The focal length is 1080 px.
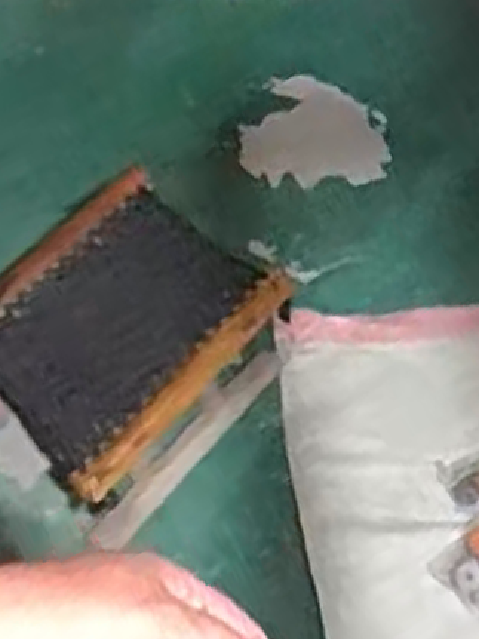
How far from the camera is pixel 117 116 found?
168.3 cm

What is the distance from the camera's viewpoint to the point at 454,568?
1359 millimetres

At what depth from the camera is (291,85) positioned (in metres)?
1.706

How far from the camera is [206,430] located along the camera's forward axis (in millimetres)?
1394

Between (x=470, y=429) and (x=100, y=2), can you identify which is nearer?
(x=470, y=429)

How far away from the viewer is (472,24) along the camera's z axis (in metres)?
1.857

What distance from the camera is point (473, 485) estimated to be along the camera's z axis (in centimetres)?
139.9

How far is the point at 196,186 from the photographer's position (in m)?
1.641

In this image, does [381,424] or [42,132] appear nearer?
[381,424]

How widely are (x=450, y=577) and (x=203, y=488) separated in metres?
0.319

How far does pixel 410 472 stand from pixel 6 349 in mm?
535

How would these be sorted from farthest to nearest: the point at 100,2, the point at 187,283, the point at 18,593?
the point at 100,2, the point at 187,283, the point at 18,593

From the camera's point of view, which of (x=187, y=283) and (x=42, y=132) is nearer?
(x=187, y=283)

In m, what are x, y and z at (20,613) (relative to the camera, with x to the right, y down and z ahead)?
(-0.073, 0.097, 0.370)

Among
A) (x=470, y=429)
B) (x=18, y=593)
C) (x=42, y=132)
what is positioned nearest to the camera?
(x=18, y=593)

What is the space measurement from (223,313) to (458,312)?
0.429 m

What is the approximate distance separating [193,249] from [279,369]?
0.796 feet

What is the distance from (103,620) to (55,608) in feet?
0.055

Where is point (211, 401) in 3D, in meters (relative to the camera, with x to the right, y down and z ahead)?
(-0.036, 0.103, 1.401)

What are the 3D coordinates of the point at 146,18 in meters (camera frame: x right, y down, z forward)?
(-0.165, -0.530, 1.866)

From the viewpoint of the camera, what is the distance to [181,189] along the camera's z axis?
5.386ft

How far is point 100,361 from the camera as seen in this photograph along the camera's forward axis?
4.089 feet

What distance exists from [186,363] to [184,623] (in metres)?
0.833
